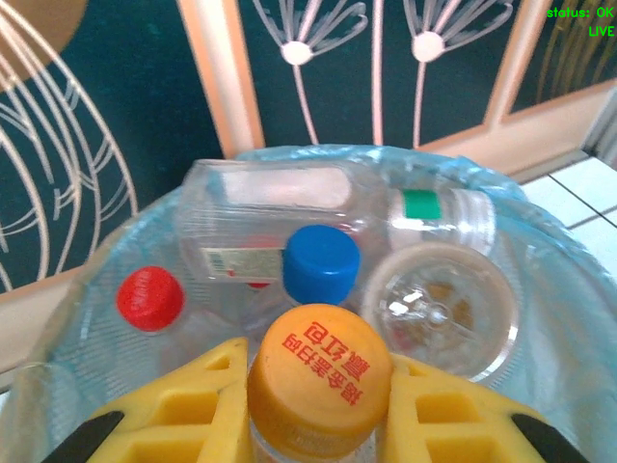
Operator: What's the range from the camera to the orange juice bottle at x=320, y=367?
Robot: 7.4 cm.
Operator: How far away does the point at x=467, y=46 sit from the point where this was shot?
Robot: 41.8 cm.
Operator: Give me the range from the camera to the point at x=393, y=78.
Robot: 40.9 cm.
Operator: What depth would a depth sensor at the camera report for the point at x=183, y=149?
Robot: 36.9 cm.
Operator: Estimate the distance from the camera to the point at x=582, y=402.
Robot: 15.7 cm.
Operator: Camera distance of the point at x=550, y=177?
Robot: 60.5 cm.
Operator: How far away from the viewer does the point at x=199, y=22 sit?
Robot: 29.7 cm.
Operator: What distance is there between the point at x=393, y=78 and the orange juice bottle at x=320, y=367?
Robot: 39.7 cm.
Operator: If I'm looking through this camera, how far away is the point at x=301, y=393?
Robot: 7.1 cm.
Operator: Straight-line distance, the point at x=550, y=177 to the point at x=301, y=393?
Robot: 67.3 cm.
